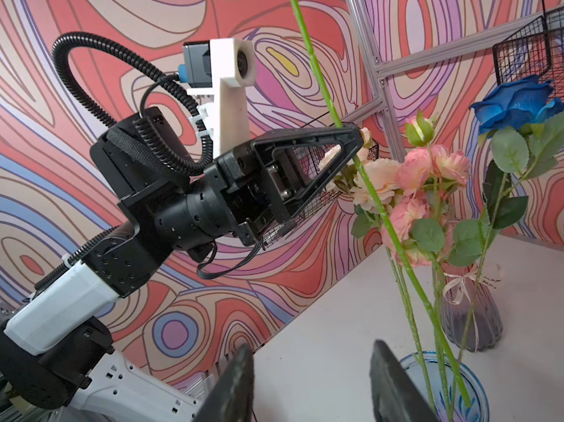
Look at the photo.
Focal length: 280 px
Q: If you stood in front of the camera, facing it, which way, right or left, would you turn your head to look straight at the leaf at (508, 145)?
Options: left | right
A: left
Q: Seen from the wrist camera, if the gripper carried a box over to the leaf, which way would the gripper move, right or left?
Options: left | right
A: right
